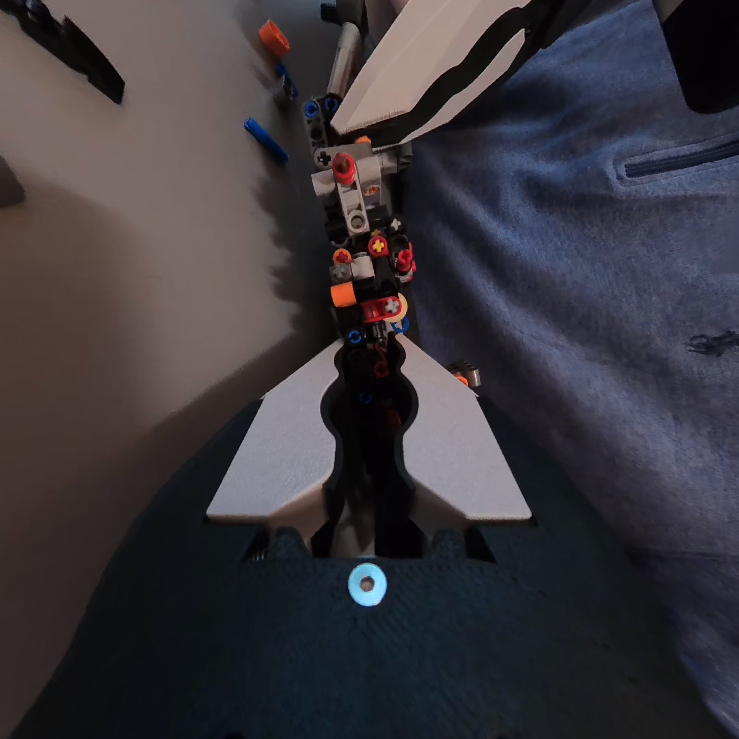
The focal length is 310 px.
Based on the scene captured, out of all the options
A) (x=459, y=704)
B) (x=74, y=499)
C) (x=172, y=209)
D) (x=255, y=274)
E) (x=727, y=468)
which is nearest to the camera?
(x=459, y=704)

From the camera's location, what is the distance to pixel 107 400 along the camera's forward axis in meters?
0.09

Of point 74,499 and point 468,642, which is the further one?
point 74,499

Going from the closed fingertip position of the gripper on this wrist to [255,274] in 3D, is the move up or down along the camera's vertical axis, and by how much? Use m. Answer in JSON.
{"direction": "up", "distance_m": 0.027}

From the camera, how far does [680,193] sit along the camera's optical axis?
20.2 centimetres

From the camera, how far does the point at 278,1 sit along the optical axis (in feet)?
0.61

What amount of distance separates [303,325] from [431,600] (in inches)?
5.25

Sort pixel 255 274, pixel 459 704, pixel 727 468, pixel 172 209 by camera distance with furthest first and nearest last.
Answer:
pixel 727 468 → pixel 255 274 → pixel 172 209 → pixel 459 704

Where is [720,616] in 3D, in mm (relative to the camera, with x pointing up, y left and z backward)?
(-140, -199, -175)

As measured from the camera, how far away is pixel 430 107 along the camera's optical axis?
124 millimetres

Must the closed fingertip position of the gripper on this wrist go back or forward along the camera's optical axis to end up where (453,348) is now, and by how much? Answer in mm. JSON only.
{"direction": "forward", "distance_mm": 119}

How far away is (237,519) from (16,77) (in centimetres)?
12.4

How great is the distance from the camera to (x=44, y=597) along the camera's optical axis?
6.9 centimetres

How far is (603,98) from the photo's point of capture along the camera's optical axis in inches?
8.98

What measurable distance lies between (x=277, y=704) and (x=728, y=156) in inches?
13.04

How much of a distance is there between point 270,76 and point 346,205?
0.417ft

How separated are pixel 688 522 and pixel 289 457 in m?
0.25

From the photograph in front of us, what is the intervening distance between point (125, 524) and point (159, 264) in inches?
3.11

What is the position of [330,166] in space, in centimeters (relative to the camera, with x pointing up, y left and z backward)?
(7.4, 1.4, -11.3)

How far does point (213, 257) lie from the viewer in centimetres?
12.0

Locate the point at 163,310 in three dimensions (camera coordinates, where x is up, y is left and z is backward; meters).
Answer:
(0.019, 0.067, -0.101)

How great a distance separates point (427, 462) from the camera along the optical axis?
0.07 m

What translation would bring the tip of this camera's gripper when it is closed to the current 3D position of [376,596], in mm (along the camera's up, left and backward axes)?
(-51, -1, 103)

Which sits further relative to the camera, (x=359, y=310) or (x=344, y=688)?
(x=359, y=310)

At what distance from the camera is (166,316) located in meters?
0.10

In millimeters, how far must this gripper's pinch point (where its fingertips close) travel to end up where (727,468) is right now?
224

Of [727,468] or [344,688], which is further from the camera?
[727,468]
